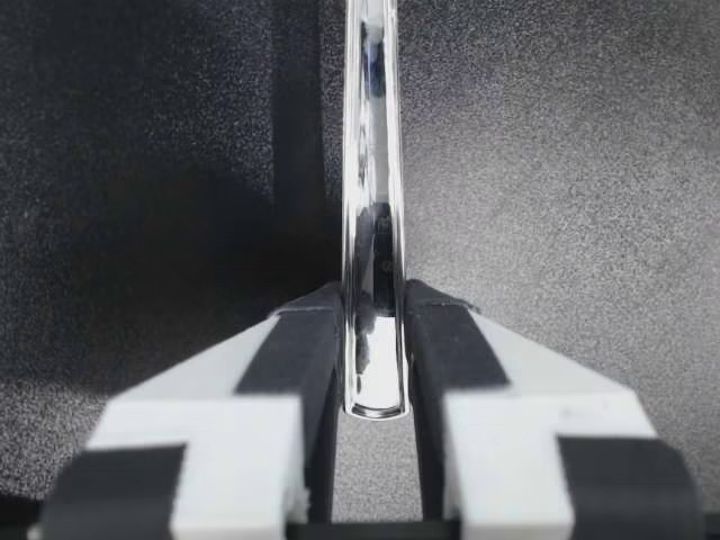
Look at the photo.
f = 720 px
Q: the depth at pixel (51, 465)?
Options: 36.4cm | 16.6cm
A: 16.6cm
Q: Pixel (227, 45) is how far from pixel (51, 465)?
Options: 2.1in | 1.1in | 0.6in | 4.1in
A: 4.1in
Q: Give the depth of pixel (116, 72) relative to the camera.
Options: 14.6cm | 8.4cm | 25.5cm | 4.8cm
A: 14.6cm
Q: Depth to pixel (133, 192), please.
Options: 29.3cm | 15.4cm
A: 15.4cm
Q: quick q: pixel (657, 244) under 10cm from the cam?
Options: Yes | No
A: No
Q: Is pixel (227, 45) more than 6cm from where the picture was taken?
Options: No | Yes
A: Yes
